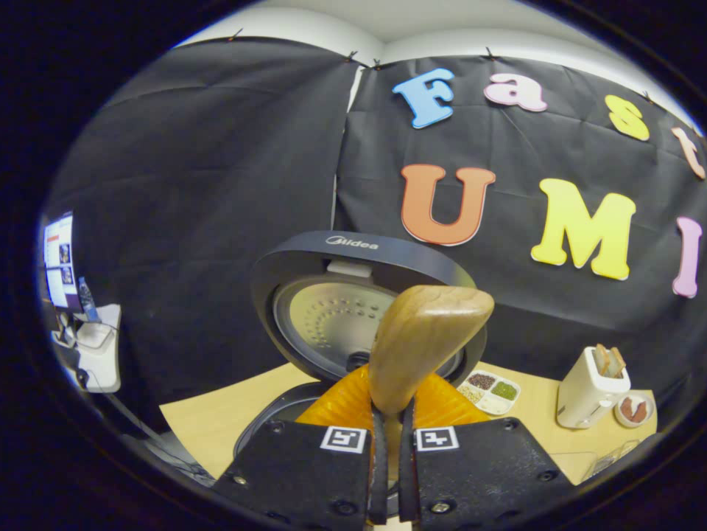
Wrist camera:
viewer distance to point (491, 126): 22 inches
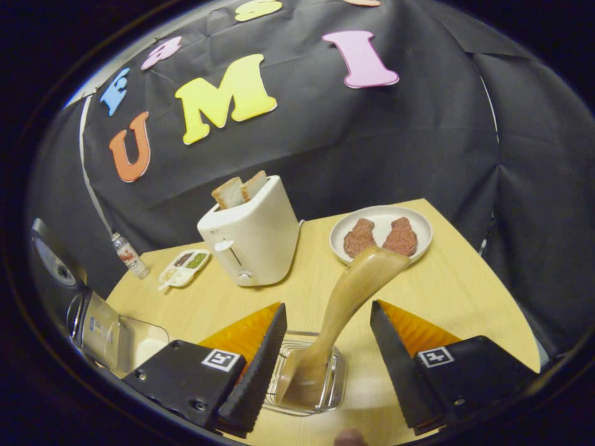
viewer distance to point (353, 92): 17 inches
